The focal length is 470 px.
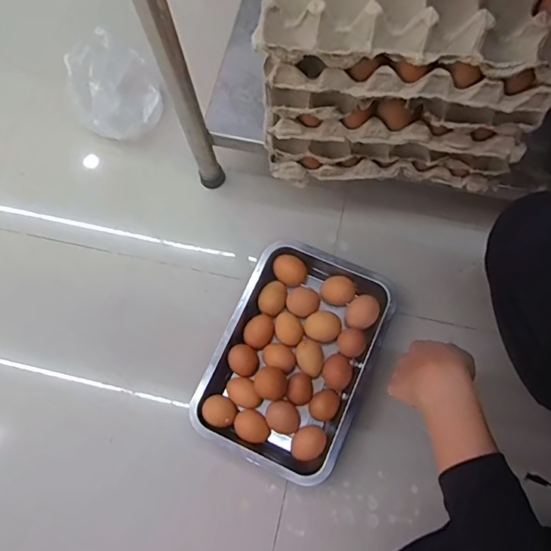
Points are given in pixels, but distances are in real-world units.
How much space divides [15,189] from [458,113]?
72.7cm

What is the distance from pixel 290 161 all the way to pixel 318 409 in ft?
1.117

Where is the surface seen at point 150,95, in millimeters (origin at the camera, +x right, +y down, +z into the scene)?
(-210, -303, 786)

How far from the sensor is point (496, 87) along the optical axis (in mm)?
429

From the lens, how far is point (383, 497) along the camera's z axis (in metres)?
0.647

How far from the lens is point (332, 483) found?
65.0 centimetres

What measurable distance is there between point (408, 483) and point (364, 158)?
1.476ft

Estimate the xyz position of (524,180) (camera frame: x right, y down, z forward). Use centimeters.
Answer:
(33.9, -13.0, 63.5)

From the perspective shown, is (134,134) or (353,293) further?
(134,134)

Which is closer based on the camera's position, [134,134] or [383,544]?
[383,544]

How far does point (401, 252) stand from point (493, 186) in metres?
0.167

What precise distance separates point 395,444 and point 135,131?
637 mm

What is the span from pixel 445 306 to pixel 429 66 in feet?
1.280

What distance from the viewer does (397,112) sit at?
509mm

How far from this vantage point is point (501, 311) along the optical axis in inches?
18.88

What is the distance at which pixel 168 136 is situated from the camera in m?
0.808

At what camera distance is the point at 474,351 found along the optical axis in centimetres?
69.1

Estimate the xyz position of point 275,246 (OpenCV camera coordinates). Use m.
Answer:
(0.001, -0.044, 0.700)

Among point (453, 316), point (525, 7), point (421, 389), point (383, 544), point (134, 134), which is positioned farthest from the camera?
point (134, 134)

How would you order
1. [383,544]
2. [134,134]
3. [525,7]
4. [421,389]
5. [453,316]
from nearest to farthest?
[421,389]
[525,7]
[383,544]
[453,316]
[134,134]

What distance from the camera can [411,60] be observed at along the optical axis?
41.9 centimetres

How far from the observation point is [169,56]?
1.670 feet

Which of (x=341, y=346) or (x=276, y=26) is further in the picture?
(x=341, y=346)
